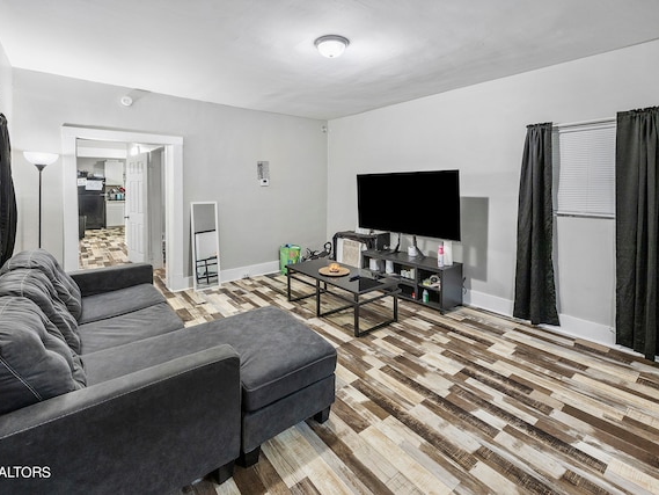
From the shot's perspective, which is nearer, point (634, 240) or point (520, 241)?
point (634, 240)

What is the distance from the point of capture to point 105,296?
280 centimetres

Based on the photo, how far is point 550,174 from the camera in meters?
3.34

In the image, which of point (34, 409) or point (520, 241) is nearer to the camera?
point (34, 409)

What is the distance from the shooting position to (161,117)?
421 centimetres

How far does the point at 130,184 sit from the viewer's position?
19.8 feet

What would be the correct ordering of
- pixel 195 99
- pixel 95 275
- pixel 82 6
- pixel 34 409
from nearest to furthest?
pixel 34 409
pixel 82 6
pixel 95 275
pixel 195 99

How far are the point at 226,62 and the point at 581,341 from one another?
413cm

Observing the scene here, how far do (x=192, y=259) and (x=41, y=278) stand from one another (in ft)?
8.57

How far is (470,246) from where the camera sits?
4102mm

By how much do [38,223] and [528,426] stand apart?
4.67m

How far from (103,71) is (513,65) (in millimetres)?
3969

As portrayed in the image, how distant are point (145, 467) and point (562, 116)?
404 cm

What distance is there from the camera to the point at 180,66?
3.25 m

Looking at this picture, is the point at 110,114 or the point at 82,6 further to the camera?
the point at 110,114

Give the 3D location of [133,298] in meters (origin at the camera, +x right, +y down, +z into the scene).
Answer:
(-1.58, 0.41, 2.73)

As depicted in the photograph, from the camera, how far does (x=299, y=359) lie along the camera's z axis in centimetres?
182

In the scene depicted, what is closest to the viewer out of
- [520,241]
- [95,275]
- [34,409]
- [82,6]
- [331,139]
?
[34,409]

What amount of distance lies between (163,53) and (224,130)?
71.3 inches

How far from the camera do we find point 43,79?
3.43 meters

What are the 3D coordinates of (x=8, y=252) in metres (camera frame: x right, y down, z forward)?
(-2.53, 0.04, 2.64)

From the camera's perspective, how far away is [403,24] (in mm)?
2490

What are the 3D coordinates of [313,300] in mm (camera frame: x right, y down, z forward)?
(-207, 653, 4245)
